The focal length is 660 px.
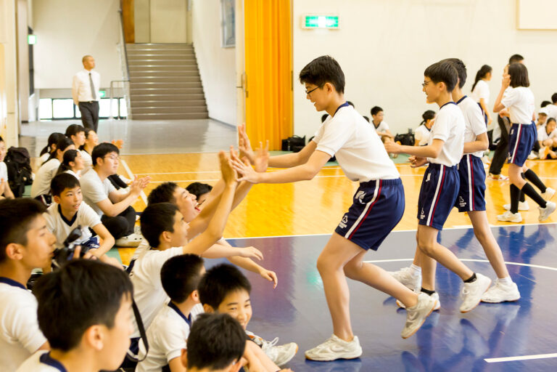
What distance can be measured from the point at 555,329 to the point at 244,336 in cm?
251

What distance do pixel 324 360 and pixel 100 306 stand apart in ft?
6.88

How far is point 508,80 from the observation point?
19.6ft

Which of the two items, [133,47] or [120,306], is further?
[133,47]

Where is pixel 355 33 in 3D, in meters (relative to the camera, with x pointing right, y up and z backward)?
(1.47, 2.90, -12.55)

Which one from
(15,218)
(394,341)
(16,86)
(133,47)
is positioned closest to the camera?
(15,218)

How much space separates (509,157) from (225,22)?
1141 centimetres

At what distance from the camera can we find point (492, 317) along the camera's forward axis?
406cm

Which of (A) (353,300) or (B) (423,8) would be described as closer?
(A) (353,300)

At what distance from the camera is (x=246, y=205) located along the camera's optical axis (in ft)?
25.3

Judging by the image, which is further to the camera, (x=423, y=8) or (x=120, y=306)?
(x=423, y=8)

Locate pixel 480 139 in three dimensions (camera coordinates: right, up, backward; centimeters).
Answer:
(133, 31, -433)

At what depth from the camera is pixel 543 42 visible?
1305cm

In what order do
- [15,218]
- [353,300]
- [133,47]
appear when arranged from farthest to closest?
[133,47] > [353,300] > [15,218]

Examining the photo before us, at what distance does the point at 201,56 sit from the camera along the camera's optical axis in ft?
66.9

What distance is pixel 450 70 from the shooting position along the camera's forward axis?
3.99 meters

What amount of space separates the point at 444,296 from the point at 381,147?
4.82 feet

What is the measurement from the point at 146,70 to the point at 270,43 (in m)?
9.32

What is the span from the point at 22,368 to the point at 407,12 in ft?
39.6

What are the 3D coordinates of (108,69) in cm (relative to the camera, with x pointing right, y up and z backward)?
(-559, 383, -2162)

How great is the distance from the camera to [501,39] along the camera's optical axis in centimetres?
1288

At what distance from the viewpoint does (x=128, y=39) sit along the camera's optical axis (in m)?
22.5

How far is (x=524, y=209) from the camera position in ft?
23.7
